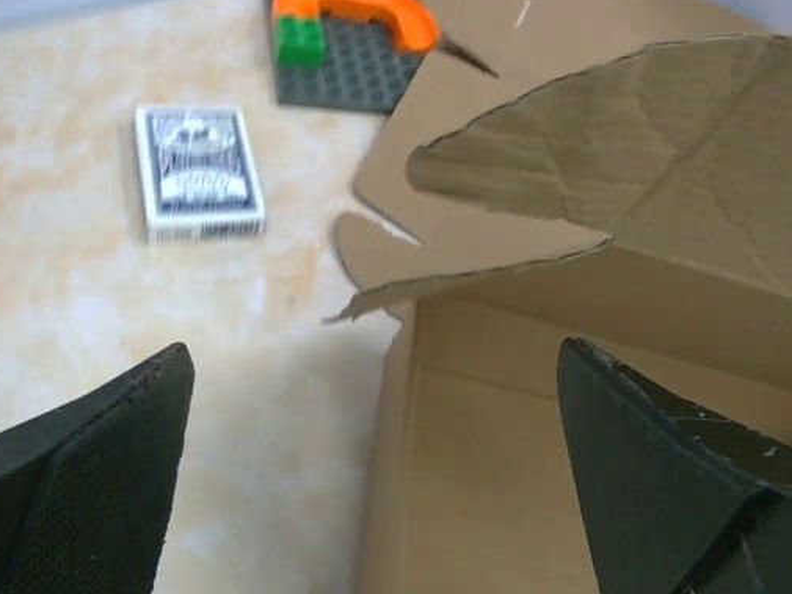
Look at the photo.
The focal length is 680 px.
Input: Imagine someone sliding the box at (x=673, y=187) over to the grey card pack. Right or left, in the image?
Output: left
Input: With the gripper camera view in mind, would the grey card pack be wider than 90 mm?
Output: nope
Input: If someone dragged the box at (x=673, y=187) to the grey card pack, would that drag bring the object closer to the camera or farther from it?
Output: farther
